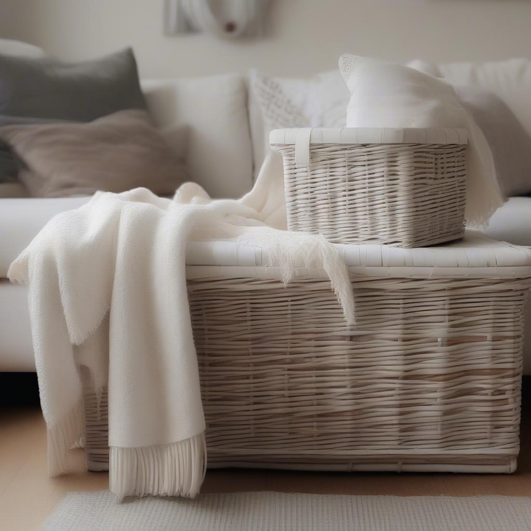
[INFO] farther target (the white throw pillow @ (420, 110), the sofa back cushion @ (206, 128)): sofa back cushion
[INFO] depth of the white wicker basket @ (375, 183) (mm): 1688
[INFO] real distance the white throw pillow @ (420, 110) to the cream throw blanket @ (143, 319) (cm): 62.3
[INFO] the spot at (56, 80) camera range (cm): 251.2
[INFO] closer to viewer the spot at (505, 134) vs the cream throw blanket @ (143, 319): cream throw blanket @ (143, 319)
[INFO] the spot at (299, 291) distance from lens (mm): 1664
